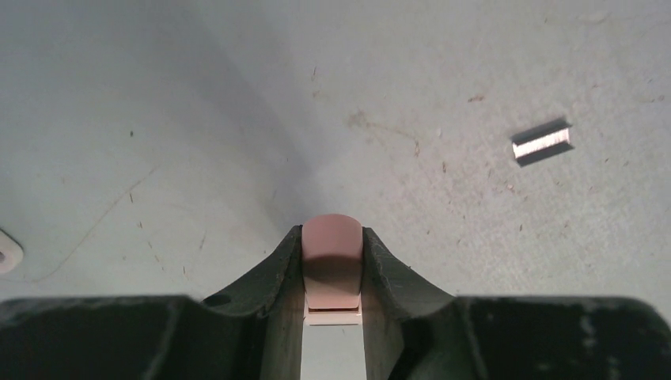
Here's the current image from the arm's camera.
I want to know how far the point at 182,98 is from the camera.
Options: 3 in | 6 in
6 in
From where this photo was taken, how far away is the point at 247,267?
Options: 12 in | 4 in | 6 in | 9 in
9 in
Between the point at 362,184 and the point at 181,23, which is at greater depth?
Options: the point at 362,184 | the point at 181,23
the point at 362,184
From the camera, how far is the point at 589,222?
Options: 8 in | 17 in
8 in
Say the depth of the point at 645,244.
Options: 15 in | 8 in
8 in
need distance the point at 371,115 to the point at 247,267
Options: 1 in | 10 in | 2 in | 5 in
5 in
